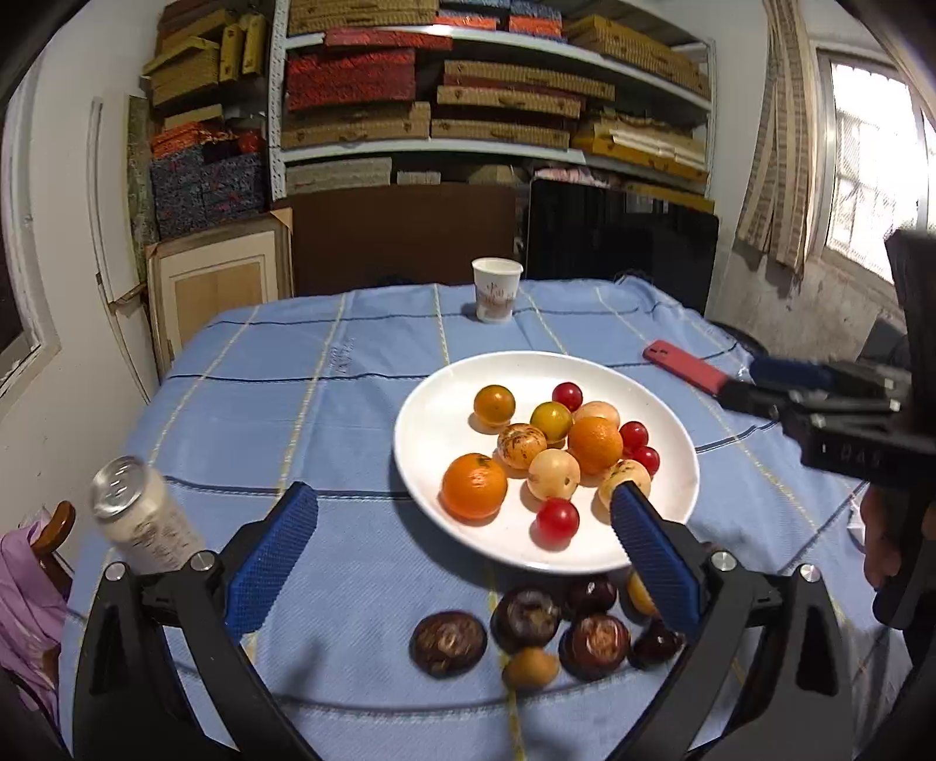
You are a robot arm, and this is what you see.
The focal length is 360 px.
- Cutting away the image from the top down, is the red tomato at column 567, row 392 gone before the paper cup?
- no
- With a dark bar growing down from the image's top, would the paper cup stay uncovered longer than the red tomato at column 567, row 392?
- no
